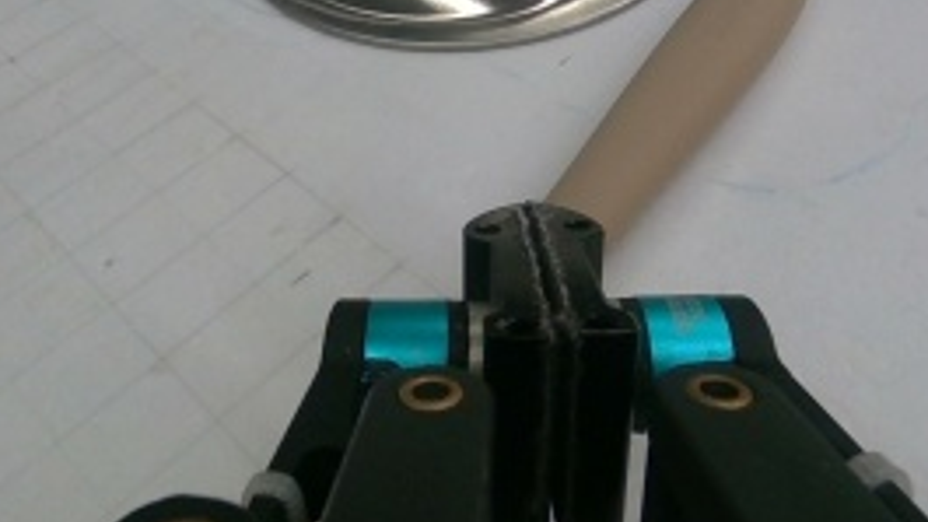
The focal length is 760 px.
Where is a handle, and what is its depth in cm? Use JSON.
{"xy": [709, 61], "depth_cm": 17.2}
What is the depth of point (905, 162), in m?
0.164
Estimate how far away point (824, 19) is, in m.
0.195
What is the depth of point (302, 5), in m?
0.213
